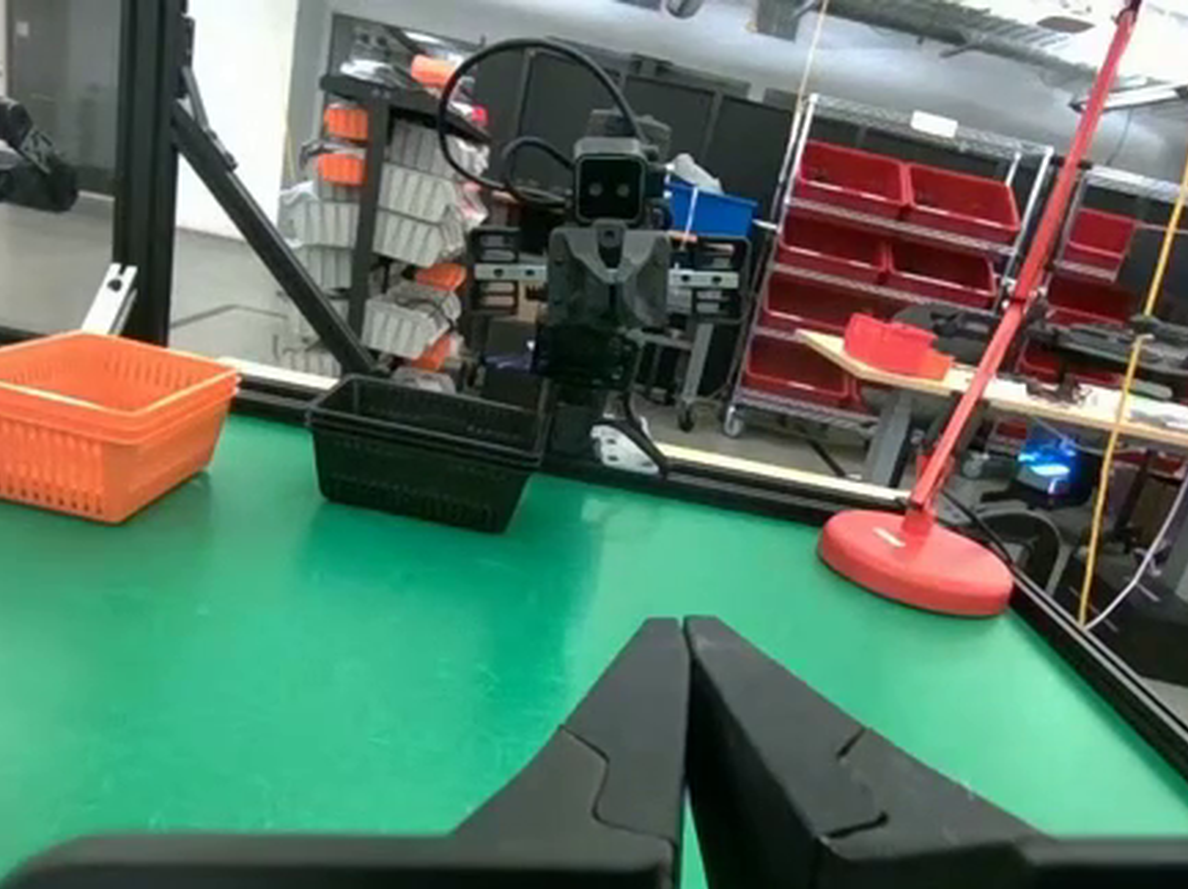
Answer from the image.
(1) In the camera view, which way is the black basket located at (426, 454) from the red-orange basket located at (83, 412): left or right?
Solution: right
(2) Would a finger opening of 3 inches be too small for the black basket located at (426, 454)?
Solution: yes
